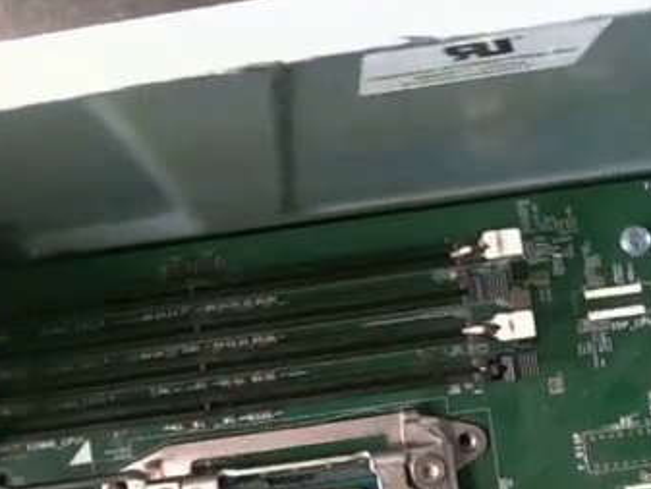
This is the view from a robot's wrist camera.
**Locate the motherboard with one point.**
(626, 402)

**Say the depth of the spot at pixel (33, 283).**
Roughly 8.0 inches from the viewpoint.

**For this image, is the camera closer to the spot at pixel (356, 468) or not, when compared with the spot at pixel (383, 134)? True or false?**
False

